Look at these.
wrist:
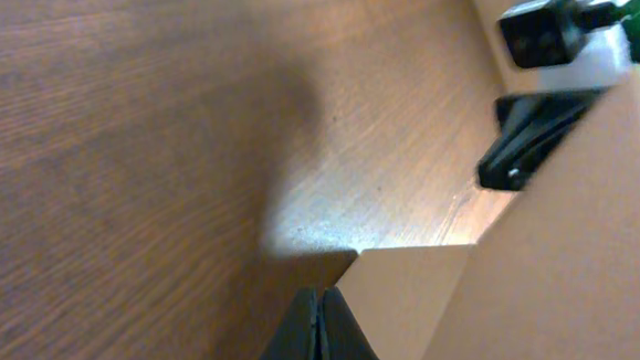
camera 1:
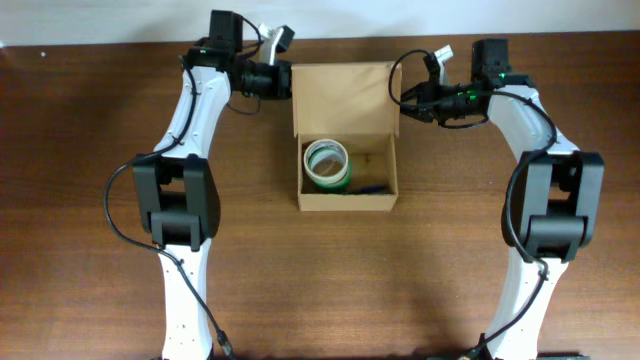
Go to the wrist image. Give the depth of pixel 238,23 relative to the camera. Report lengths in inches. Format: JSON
{"estimate_in": 11}
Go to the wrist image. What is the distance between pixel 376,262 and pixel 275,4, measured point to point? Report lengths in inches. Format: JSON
{"estimate_in": 9}
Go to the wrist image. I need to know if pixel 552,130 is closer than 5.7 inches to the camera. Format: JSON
{"estimate": false}
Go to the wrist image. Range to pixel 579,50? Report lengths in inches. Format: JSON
{"estimate_in": 9}
